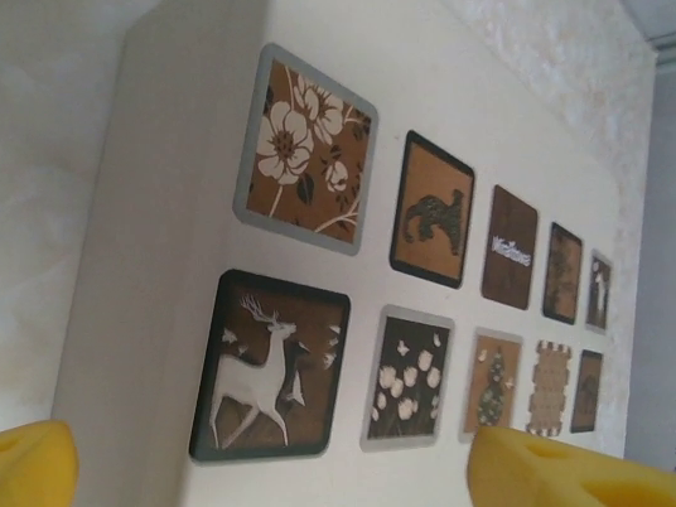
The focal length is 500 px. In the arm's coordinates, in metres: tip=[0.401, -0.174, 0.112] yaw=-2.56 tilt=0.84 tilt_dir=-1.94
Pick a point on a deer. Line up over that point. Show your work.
Deer: pixel (252, 385)
Spot straight below the gripper: (236, 435)
Offset right in the image ≈ 0.004 m
Offset up in the image ≈ 0.010 m
Image right, in the arm's axes = (cos(yaw), sin(yaw)) = (cos(-2.56), sin(-2.56)) = (-0.836, -0.549)
Image up, in the arm's axes = (-sin(yaw), cos(yaw)) = (0.549, -0.836)
Move = offset right × image right + offset up × image up = 0.004 × (-0.836, -0.549) + 0.010 × (0.549, -0.836) = (0.002, -0.011) m
Goal = tip + move = (0.401, -0.174) + (0.002, -0.011) = (0.403, -0.185) m
Length of the move = √(0.002² + (-0.011)²) = 0.011 m
Lined up to begin with (within 0.02 m)? 0.011 < 0.02, so yes
